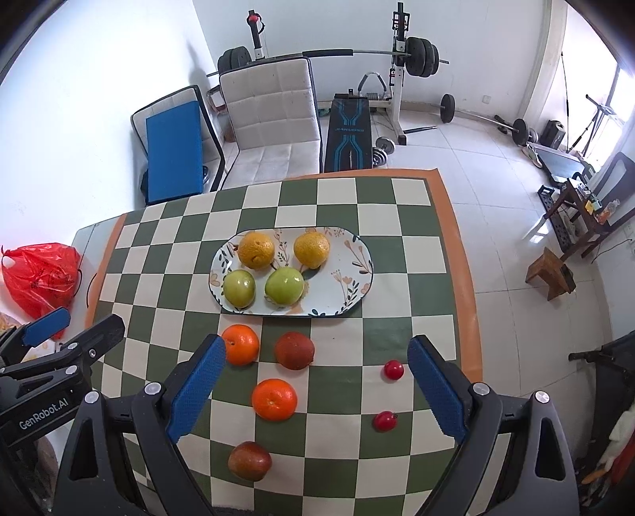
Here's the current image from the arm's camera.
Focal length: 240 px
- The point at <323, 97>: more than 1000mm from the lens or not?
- yes
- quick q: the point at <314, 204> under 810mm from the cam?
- yes
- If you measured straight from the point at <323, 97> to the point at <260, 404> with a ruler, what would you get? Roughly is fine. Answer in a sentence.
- The real-world distance between the point at <323, 97> and the point at <260, 404> is approximately 2263mm.
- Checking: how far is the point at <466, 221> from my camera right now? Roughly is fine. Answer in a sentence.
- The distance between the lens and the point at <466, 221> is 1260mm.
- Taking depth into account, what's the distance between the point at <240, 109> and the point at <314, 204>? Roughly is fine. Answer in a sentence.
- Measured in 3D, the distance from the point at <240, 109> to the point at <314, 204> is 788mm.
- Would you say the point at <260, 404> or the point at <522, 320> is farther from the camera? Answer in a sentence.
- Of the two, the point at <260, 404> and the point at <522, 320>, the farther is the point at <522, 320>.
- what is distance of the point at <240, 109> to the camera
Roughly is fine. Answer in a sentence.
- The distance from the camera to the point at <240, 109> is 889mm.
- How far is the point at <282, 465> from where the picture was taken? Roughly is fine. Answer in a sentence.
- The range from the camera to the point at <282, 465> is 284mm.
